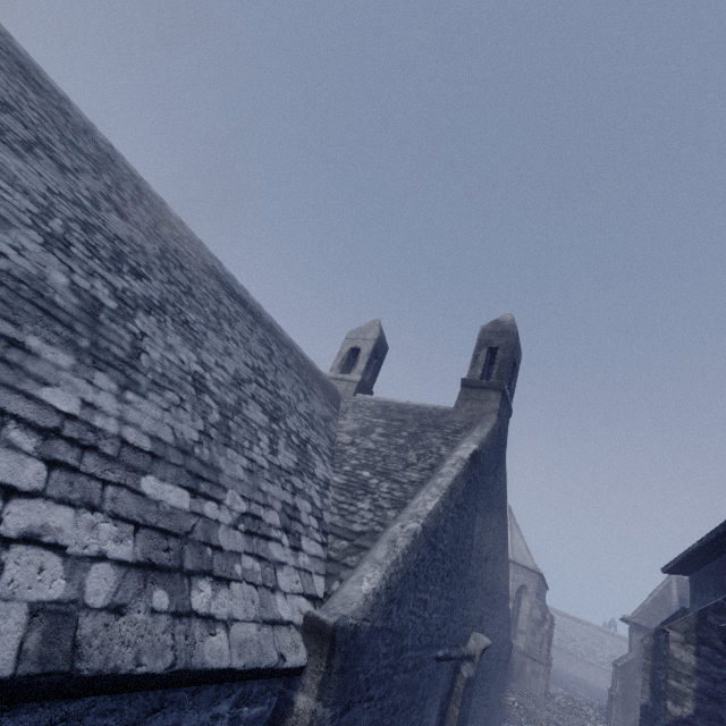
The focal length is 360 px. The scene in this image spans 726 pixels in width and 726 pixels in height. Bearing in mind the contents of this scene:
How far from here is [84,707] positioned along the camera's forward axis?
218cm

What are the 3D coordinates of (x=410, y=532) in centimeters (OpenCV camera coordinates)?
(70, 254, 543)

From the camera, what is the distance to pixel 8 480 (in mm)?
2205

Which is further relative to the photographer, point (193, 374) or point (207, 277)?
point (207, 277)

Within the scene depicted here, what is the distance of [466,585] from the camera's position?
8852mm

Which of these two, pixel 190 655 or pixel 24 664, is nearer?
pixel 24 664

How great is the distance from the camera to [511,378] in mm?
12367

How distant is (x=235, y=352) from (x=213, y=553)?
13.4 ft

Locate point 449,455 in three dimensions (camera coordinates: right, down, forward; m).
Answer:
(2.00, 2.13, 8.38)

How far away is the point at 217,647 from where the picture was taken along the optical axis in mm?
2793

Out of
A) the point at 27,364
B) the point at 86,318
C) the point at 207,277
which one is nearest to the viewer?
the point at 27,364

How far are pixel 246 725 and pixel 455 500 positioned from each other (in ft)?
15.5

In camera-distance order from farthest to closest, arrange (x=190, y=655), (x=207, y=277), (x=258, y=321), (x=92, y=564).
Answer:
(x=258, y=321), (x=207, y=277), (x=190, y=655), (x=92, y=564)

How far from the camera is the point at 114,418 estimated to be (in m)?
3.24

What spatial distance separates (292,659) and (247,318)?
7330 mm

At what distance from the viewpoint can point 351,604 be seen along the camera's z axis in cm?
415

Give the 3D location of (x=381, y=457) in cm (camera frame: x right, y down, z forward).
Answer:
(44, 223, 855)

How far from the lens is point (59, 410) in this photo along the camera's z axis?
279 centimetres

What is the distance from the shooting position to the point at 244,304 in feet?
32.1

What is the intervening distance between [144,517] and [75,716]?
1.15 metres

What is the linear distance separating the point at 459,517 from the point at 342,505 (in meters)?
2.58

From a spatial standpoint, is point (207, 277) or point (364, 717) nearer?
point (364, 717)

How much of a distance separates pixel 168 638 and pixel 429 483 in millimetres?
5238
